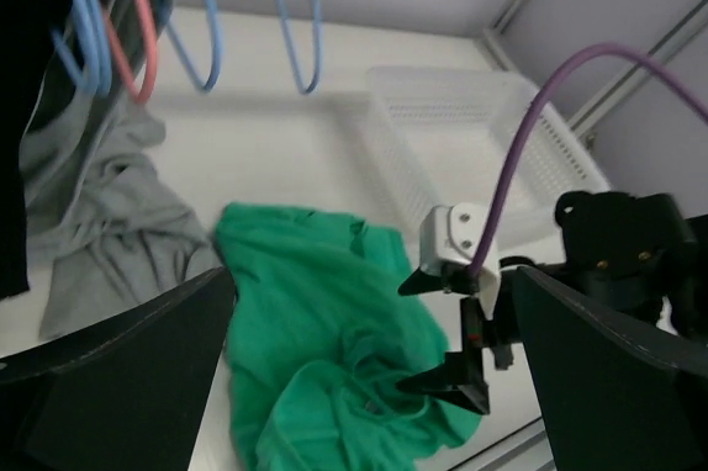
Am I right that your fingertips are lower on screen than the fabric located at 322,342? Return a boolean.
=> False.
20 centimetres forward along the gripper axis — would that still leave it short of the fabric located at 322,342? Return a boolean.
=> False
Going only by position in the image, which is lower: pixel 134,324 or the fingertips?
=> In the image, pixel 134,324 appears lower than the fingertips.
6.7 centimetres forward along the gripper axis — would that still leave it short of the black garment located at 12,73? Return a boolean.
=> True
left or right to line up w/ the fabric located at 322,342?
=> Hmm, left.
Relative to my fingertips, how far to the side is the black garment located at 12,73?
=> It's 18.7 centimetres left.
